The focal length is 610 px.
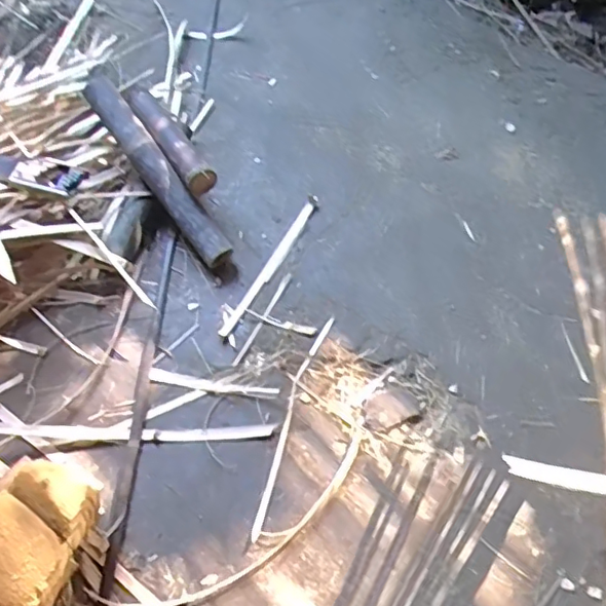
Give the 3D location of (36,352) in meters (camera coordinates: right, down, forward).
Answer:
(-0.572, 0.107, 1.309)

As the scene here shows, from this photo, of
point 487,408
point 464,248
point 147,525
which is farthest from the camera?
point 464,248

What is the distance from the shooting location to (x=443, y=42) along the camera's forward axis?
1.90 meters

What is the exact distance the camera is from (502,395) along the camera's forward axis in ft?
4.28

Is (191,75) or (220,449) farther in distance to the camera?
(191,75)

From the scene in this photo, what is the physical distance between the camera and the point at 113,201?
58.44 inches

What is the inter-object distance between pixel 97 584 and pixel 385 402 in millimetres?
653

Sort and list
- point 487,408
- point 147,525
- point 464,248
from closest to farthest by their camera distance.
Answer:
point 147,525 → point 487,408 → point 464,248

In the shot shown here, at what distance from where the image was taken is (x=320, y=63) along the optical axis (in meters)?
1.86

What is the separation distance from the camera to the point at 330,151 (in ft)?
5.53

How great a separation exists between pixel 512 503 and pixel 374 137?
3.332ft

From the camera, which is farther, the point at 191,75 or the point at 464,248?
the point at 191,75

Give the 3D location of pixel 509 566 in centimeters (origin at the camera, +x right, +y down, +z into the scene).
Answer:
(38.2, 48.7, 112.8)

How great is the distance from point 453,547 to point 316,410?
373mm

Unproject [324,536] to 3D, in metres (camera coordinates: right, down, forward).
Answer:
(0.040, 0.439, 1.148)

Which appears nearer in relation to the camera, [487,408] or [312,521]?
[312,521]

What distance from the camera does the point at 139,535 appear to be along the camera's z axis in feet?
3.73

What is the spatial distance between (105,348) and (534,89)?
4.698ft

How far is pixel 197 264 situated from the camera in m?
1.47

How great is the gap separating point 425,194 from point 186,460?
0.89 m

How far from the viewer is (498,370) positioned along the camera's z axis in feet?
4.38

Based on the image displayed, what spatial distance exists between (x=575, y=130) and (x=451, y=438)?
0.99 meters

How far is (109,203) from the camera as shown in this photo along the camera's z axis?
1.48m
